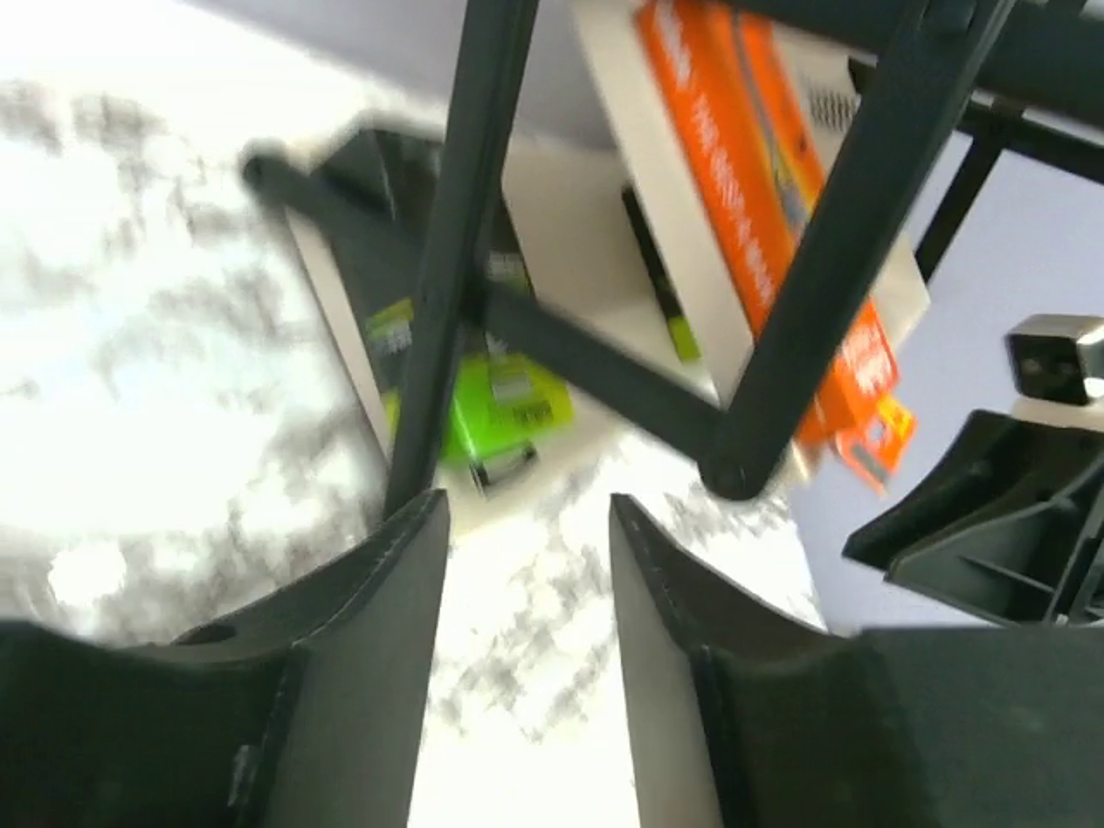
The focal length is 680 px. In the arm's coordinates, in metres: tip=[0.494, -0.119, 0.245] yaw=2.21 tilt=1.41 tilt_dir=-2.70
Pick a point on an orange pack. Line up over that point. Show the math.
Orange pack: at (733, 111)
Going straight down, the gripper lands at: (147, 618)
Gap right in the picture: about 0.068 m
Gap up in the picture: about 0.159 m
Picture right, in the arm's axes = (cos(yaw), sin(yaw)) = (cos(2.21), sin(2.21)) = (-0.597, 0.803)
Picture up, in the arm's axes = (-sin(yaw), cos(yaw)) = (-0.803, -0.597)
Move = gap right * picture right + gap up * picture up = 0.068 * (-0.597, 0.803) + 0.159 * (-0.803, -0.597) = (-0.168, -0.040) m
Goal = tip + move = (0.494, -0.119) + (-0.168, -0.040) = (0.326, -0.159) m
Distance to move = sqrt((-0.168)^2 + (-0.040)^2) = 0.173 m
Lined up before the move (within 0.02 m)? 0.173 >= 0.02, so no
